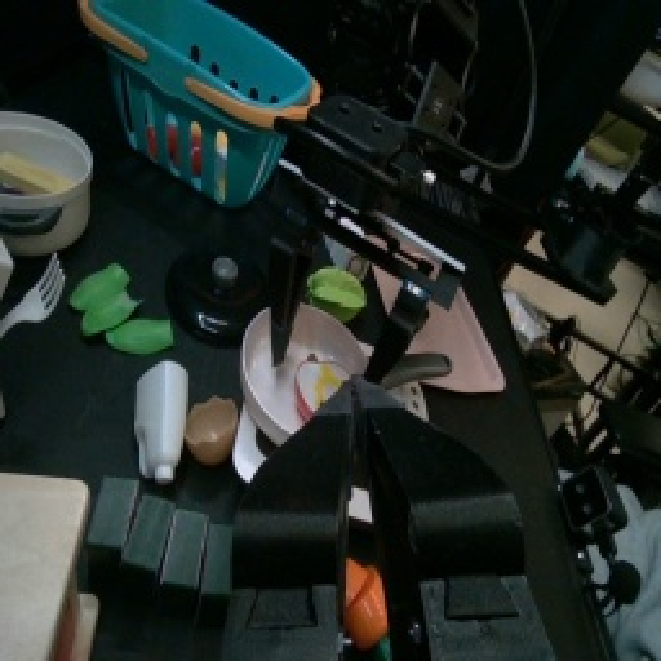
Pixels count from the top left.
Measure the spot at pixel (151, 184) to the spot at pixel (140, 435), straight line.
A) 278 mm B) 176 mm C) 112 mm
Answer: A)
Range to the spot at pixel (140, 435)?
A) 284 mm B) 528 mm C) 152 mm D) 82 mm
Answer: A)
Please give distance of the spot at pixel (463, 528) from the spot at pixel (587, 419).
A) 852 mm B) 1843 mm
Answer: B)
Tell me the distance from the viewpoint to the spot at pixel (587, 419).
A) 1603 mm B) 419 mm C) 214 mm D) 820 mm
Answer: A)
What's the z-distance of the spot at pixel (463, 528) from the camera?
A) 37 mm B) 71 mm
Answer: B)
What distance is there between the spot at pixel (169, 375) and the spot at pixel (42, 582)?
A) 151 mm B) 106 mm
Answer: A)
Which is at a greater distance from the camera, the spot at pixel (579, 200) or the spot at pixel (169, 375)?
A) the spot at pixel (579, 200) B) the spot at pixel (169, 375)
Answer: A)
